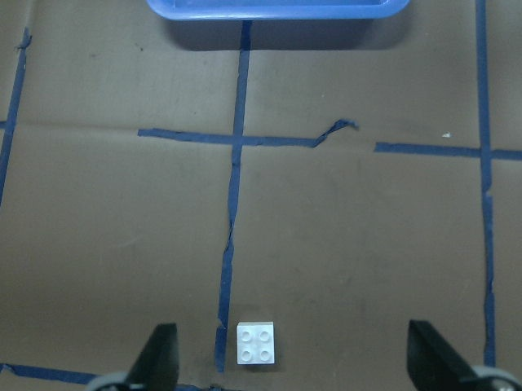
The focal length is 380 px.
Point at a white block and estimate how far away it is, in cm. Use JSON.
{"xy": [254, 334], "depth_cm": 32.7}
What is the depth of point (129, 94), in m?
0.392
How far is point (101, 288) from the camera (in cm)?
36.0
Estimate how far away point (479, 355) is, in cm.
33.2
